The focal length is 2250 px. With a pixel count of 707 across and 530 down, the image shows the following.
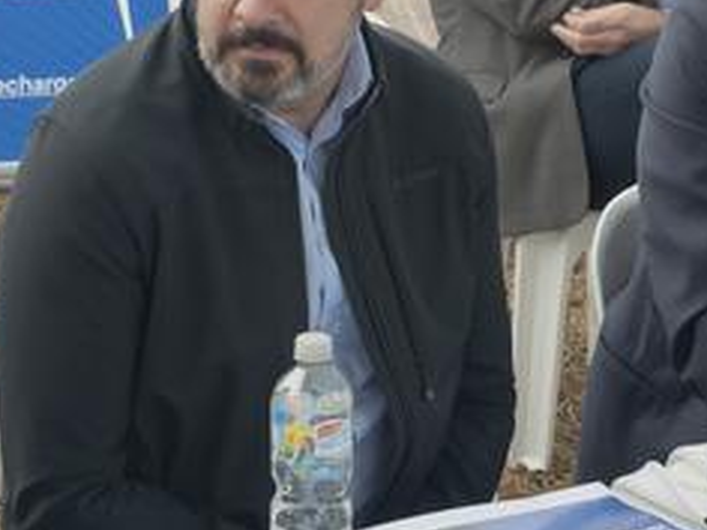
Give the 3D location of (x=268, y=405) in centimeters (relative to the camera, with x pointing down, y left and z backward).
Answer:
(16, 10, -261)

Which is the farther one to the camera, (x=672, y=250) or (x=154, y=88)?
(x=672, y=250)

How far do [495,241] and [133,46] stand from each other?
54 centimetres

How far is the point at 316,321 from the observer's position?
2.63 metres

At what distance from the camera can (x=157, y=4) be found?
20.5ft

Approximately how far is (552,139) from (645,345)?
1377mm

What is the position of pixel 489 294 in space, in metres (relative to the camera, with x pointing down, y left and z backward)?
(0.04, -0.17, -2.83)

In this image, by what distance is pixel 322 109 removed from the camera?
8.69 ft

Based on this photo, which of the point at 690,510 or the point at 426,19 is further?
the point at 426,19

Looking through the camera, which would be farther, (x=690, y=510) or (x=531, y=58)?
(x=531, y=58)

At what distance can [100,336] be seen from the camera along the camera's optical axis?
2495 mm

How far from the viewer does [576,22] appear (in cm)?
445

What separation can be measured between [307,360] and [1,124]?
4155 millimetres

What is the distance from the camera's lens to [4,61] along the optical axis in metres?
6.21

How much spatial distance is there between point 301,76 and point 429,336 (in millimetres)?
376

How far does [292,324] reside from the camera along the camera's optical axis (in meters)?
2.59

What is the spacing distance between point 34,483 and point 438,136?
66cm

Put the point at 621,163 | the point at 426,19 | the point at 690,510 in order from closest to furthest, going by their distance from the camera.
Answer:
the point at 690,510, the point at 621,163, the point at 426,19

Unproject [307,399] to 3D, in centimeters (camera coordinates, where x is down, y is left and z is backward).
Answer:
(14, 5, -231)

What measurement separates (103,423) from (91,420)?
1 centimetres

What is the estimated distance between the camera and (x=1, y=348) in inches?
99.2

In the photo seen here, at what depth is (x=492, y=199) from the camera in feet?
9.22

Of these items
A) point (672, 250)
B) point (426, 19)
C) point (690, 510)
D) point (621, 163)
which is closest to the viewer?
point (690, 510)
